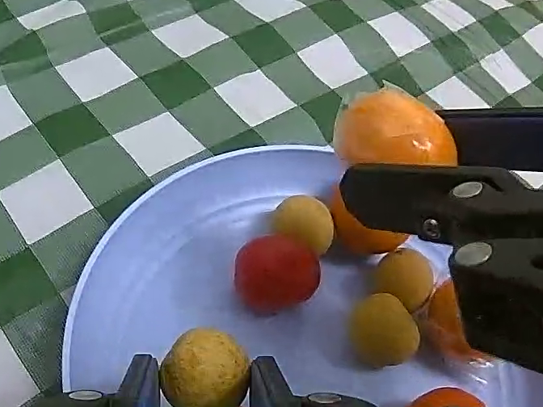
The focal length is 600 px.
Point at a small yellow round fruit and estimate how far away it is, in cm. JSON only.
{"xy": [204, 369], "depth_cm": 13.8}
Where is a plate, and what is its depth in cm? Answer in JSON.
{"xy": [158, 278], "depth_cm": 23.6}
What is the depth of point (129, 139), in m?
0.278
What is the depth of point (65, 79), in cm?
29.5
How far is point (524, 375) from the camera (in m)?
0.223
